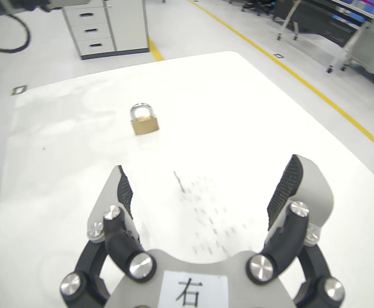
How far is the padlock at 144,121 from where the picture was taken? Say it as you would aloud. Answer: Twenty-nine centimetres.
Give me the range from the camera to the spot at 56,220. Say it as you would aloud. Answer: Twenty-two centimetres.
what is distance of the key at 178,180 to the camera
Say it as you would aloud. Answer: Twenty-five centimetres.
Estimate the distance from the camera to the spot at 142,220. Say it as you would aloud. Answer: Twenty-two centimetres.
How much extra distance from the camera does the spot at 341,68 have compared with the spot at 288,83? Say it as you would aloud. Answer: Twenty-seven centimetres.
